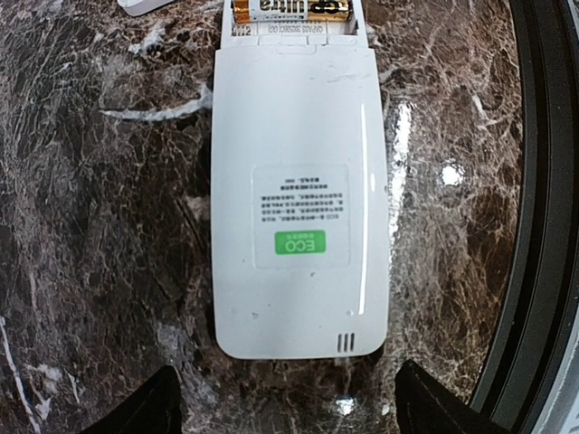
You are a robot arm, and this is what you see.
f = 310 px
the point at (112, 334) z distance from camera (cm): 10.8
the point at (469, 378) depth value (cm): 10.5
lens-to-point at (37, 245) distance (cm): 10.9
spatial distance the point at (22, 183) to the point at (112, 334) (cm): 8.3
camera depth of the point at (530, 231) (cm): 10.6
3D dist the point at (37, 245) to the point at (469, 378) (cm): 19.9
